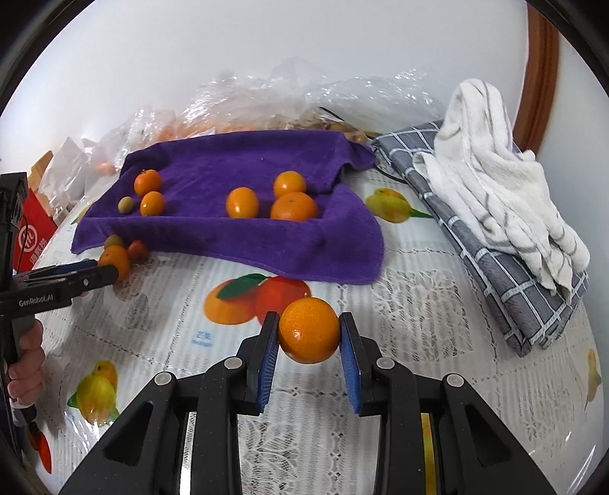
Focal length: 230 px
Compute the depth of the surface at (x=324, y=453) in camera coordinates. (in centimeters) A rough figure will do. Just the number.
10
Estimate, in the real 3D scene, the distance from the surface at (x=274, y=243) to the surface at (x=406, y=111). (in centimeters) A rough figure will do. Just the number.
28
Under 60 cm from the camera, the surface at (x=437, y=132)? Return a boolean.
True
Q: distance between the surface at (x=437, y=132) and the surface at (x=324, y=453), in centimeters? A rough figure will do. Just the number.
39
